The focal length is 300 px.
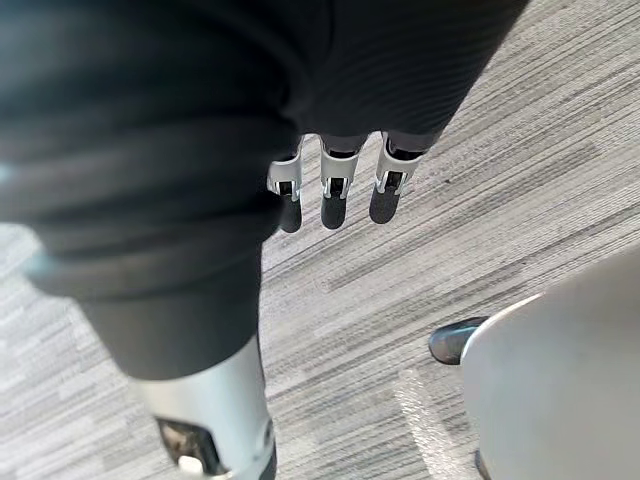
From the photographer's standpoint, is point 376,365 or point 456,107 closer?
point 456,107

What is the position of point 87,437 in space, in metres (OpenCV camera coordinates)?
(-0.559, 0.460, 0.746)

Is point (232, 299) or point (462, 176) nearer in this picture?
point (232, 299)

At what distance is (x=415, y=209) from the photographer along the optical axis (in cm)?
63.0

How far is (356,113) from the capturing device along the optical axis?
7.8 centimetres

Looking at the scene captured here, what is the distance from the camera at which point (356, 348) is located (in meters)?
0.603

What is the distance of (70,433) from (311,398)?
658 millimetres

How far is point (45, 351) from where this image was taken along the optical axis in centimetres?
83.7

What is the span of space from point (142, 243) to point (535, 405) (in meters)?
0.232

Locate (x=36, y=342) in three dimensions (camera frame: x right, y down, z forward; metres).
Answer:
(-0.785, 0.257, 0.854)

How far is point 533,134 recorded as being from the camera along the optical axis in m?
0.594

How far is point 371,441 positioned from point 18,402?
98.2cm

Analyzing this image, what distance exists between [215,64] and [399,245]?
0.613 metres

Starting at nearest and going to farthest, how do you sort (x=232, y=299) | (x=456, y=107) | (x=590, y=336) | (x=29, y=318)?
1. (x=232, y=299)
2. (x=456, y=107)
3. (x=590, y=336)
4. (x=29, y=318)

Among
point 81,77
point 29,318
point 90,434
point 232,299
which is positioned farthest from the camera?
point 29,318

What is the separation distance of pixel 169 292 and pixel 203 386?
2.2 cm

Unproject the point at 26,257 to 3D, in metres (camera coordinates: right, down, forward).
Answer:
(-0.885, 0.018, 0.930)

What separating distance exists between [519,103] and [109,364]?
1.104 m

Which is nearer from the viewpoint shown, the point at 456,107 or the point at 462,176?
the point at 456,107

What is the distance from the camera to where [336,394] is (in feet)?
1.948

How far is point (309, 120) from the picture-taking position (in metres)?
0.076

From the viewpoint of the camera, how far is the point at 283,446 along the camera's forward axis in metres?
0.603

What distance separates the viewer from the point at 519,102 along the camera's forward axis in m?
0.613
